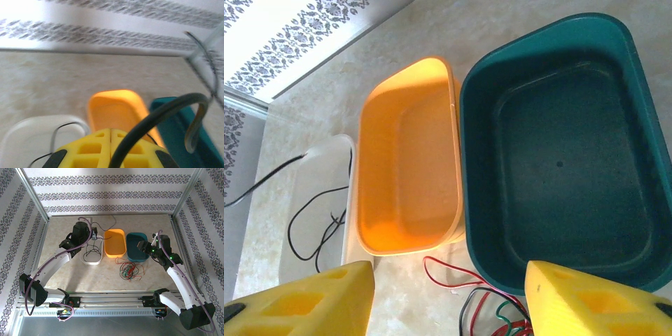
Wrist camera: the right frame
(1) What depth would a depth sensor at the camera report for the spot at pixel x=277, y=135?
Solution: The distance from the camera to the spot at pixel x=277, y=135 is 71.3 centimetres.
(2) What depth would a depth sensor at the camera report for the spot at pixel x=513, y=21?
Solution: The distance from the camera to the spot at pixel x=513, y=21 is 37.2 centimetres.
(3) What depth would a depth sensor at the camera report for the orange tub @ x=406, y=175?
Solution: The distance from the camera to the orange tub @ x=406, y=175 is 40.8 centimetres.
